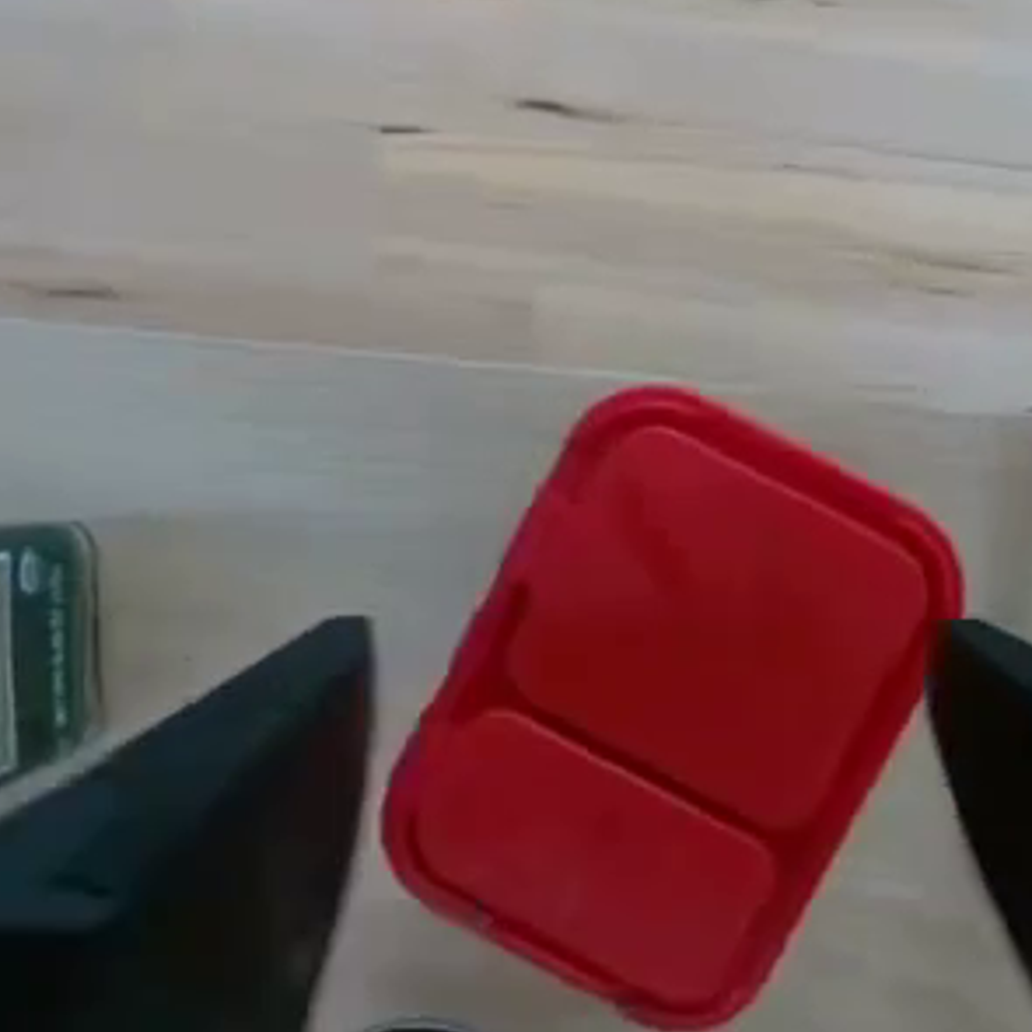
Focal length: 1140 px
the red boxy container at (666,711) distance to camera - 12.6 cm.
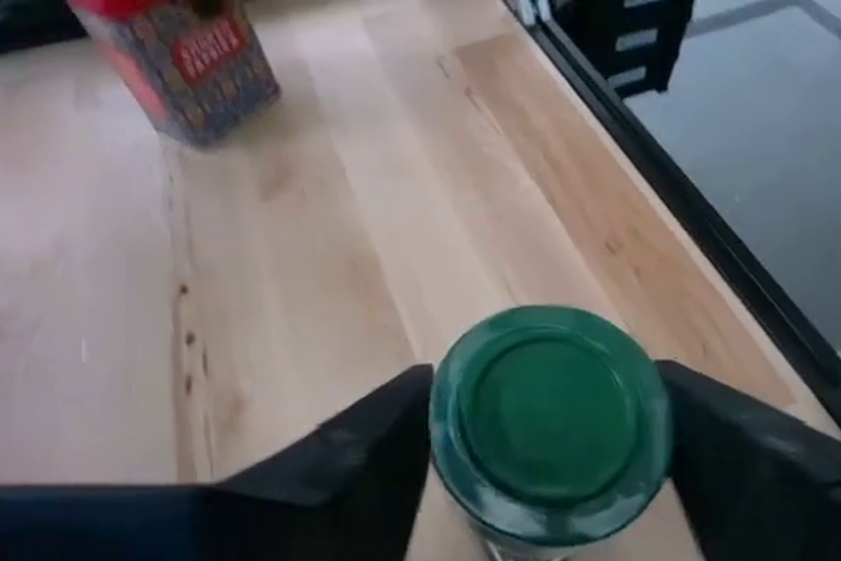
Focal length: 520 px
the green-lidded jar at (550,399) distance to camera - 8.9 cm.
